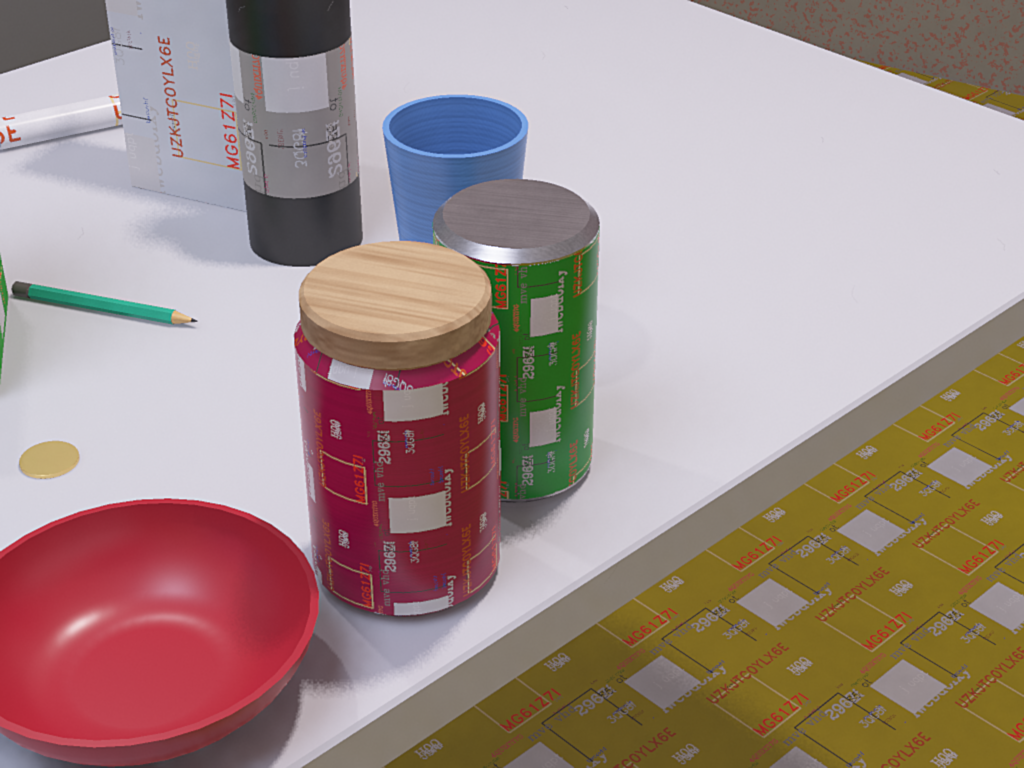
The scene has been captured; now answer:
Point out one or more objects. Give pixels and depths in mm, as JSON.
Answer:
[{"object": "coin", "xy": [49, 459], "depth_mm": 728}, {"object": "pencil", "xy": [99, 303], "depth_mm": 828}]

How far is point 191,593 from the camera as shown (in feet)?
2.12

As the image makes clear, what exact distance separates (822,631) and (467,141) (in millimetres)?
1245

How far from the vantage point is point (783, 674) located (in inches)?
73.32

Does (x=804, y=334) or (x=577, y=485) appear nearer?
(x=577, y=485)

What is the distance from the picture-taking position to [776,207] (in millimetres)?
923

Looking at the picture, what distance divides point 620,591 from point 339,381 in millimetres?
170

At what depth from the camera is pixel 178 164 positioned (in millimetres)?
919

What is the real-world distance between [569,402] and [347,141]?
234 millimetres

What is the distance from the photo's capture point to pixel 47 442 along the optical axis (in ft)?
2.42

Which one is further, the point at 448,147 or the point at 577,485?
the point at 448,147

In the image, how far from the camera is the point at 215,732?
557 millimetres

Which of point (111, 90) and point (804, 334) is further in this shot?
point (111, 90)

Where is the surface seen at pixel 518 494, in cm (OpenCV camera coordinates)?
(0.3, 4.6, 69.8)

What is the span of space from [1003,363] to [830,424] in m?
1.72

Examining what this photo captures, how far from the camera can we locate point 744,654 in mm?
1889

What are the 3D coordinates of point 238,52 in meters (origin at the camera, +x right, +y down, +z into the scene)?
(-0.132, -0.160, 0.814)

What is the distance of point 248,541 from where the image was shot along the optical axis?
64.2 centimetres
